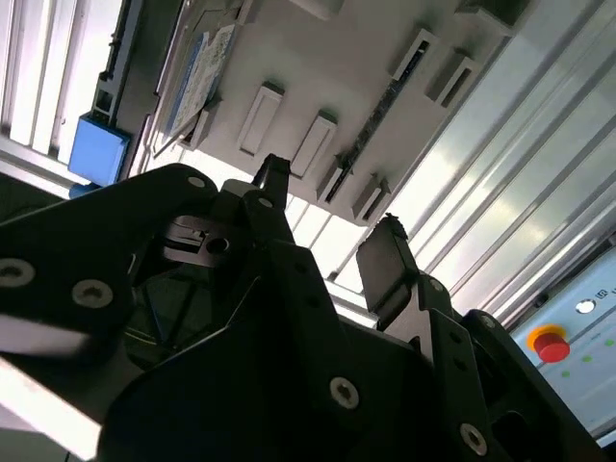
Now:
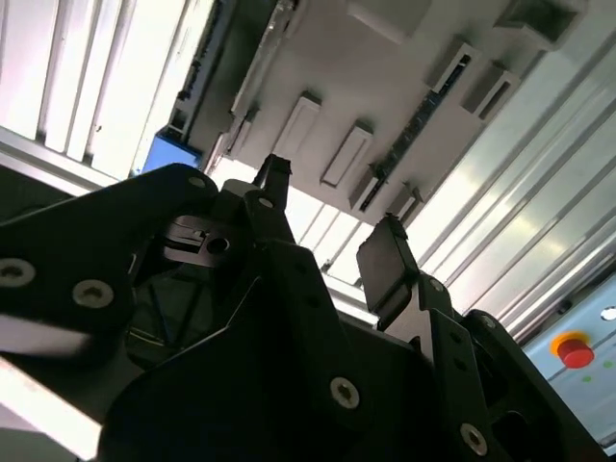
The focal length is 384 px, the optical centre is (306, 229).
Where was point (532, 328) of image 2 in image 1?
[511, 322]
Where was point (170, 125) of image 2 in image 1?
[96, 107]
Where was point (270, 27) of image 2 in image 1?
[188, 4]
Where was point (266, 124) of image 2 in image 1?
[229, 115]
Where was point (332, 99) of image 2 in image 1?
[294, 89]
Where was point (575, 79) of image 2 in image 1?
[541, 66]
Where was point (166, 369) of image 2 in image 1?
on the gripper
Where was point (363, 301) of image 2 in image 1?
[338, 296]
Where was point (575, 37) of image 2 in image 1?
[538, 22]
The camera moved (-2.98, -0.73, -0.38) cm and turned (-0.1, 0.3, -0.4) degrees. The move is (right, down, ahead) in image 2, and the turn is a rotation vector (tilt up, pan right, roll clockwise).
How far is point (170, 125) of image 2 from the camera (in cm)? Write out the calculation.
In image 1: (96, 107)
Lens distortion: small
Without the rotation = (96, 107) rotated by (0.1, -0.3, 0.4) degrees = (94, 104)
Parallax in x = 94 − 170 = -76 px
Pixels from centre = 94 − 306 = -212 px
Depth = (focal length × move right − pixels from centre × move ahead) ÷ parallax = (384 × (-2.98) − (-212) × (-0.38)) ÷ (-76) = (-1144.32 − 80.56) ÷ (-76) = -1224.88 ÷ (-76) = 16.1 cm
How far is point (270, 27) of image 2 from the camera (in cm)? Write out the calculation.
In image 1: (188, 4)
Lens distortion: small
Without the rotation = (188, 4) rotated by (0.1, -0.3, 0.4) degrees = (187, 2)
Parallax in x = 187 − 270 = -83 px
Pixels from centre = 187 − 306 = -119 px
Depth = (focal length × move right − pixels from centre × move ahead) ÷ parallax = (384 × (-2.98) − (-119) × (-0.38)) ÷ (-83) = (-1144.32 − 45.22) ÷ (-83) = -1189.54 ÷ (-83) = 14.3 cm
